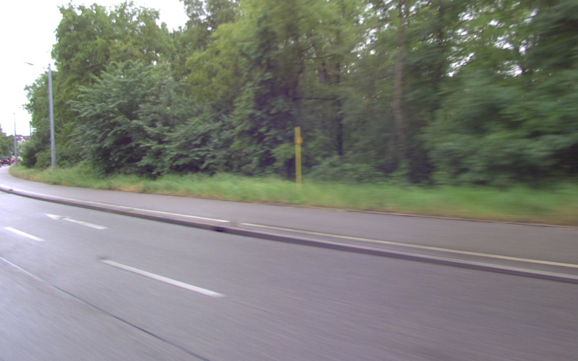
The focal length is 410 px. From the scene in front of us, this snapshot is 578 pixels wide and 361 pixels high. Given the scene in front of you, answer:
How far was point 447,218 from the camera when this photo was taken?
8.96 m

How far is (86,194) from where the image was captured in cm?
2014

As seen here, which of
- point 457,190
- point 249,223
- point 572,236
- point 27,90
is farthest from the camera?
point 27,90

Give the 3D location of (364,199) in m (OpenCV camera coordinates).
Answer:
(1.99, 0.49, 10.74)

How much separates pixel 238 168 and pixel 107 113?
10.5 metres

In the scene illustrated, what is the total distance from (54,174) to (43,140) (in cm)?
1670

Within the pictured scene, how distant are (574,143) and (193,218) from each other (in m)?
9.25

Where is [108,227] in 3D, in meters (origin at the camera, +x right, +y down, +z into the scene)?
(-4.66, 1.18, 10.45)

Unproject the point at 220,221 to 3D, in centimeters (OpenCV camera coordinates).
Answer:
(-172, 100, 1007)

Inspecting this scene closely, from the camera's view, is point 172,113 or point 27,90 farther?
point 27,90

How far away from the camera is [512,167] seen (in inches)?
403

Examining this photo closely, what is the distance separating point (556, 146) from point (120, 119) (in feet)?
66.7

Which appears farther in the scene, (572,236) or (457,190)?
(457,190)

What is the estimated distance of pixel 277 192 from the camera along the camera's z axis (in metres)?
13.2

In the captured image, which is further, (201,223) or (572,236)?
(201,223)

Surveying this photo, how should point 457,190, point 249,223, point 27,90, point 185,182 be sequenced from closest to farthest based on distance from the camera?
point 249,223, point 457,190, point 185,182, point 27,90

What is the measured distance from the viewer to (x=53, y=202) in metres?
17.4

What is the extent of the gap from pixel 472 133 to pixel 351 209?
382 cm

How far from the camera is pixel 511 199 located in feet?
27.9

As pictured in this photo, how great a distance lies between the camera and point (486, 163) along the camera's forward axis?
33.4ft

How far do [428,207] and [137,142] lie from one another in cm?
1824

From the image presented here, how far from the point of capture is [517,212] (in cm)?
840

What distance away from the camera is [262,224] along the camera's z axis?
9425 millimetres
